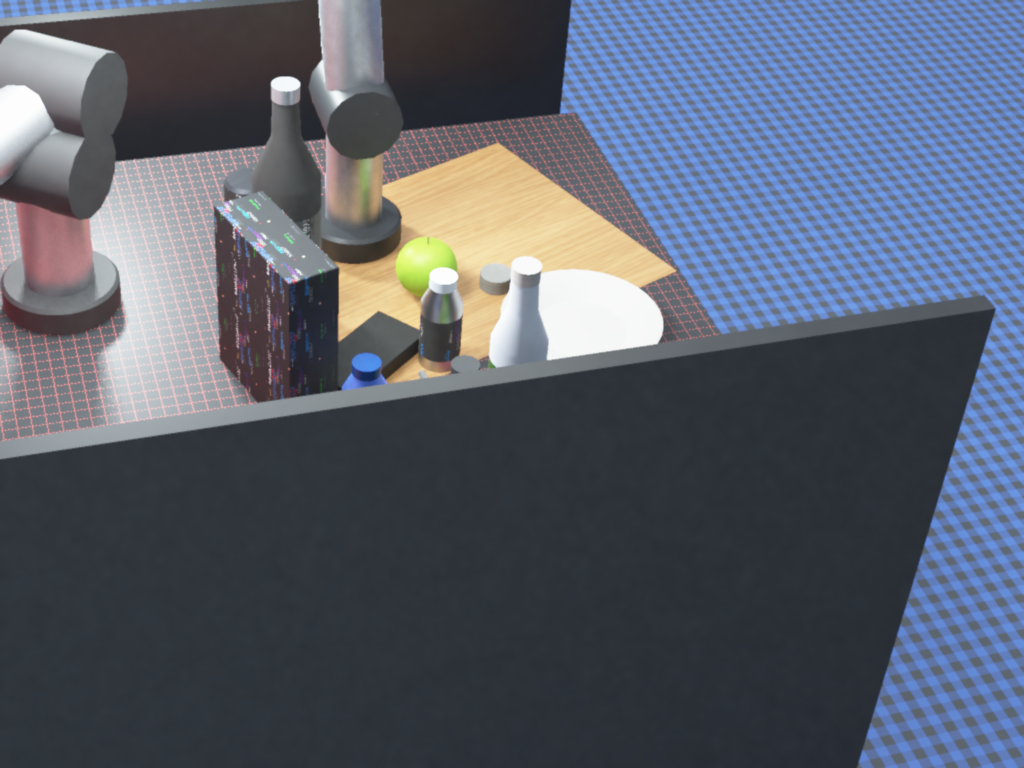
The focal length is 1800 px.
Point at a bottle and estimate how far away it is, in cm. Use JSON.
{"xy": [440, 322], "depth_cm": 196.7}
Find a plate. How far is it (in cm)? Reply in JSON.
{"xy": [594, 313], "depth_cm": 211.1}
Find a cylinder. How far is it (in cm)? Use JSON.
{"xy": [495, 279], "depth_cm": 212.2}
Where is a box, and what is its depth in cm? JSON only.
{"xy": [274, 302], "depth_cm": 182.0}
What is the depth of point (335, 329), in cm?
185.1
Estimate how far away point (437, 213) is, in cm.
225.7
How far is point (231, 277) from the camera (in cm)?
189.5
